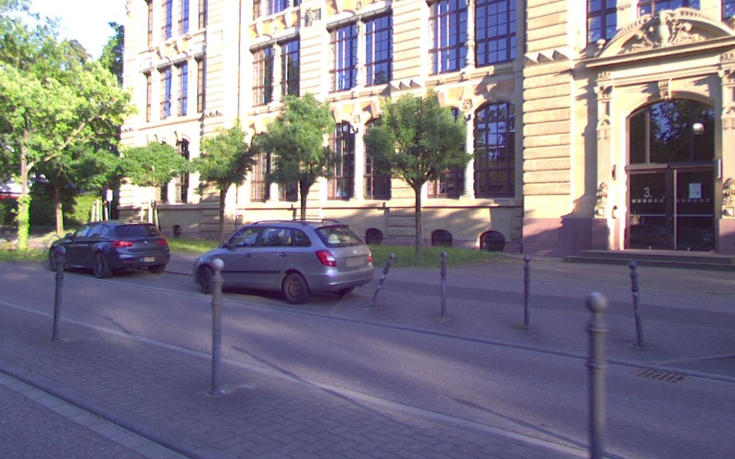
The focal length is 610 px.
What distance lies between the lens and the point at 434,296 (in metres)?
11.7

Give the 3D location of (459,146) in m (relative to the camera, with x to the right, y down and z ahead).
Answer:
(2.63, -2.33, 17.55)

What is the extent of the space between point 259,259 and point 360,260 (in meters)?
1.94

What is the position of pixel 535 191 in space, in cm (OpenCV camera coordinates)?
(575, -129, 2109)

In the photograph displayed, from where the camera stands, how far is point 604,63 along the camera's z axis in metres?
19.5

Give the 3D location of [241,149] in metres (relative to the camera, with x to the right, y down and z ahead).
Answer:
(-5.14, -3.17, 24.40)

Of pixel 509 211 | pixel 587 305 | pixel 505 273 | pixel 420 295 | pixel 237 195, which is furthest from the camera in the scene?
pixel 237 195

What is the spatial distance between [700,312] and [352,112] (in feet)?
63.4

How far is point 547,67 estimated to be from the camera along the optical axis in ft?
68.0

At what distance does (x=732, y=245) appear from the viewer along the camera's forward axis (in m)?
17.1

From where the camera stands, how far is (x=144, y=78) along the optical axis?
122 feet

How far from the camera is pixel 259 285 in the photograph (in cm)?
1170

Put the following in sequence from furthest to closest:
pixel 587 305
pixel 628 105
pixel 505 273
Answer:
pixel 628 105, pixel 505 273, pixel 587 305

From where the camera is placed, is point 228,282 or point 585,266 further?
point 585,266

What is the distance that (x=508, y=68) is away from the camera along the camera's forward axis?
22298mm

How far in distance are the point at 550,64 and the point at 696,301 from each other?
11822 mm

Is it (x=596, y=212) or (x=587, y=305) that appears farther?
(x=596, y=212)

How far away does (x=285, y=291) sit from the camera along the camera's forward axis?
11.3 meters

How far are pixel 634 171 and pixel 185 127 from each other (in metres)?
23.7

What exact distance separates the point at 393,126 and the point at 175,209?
65.6ft

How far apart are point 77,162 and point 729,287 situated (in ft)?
106

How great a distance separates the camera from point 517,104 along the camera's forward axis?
22.0m
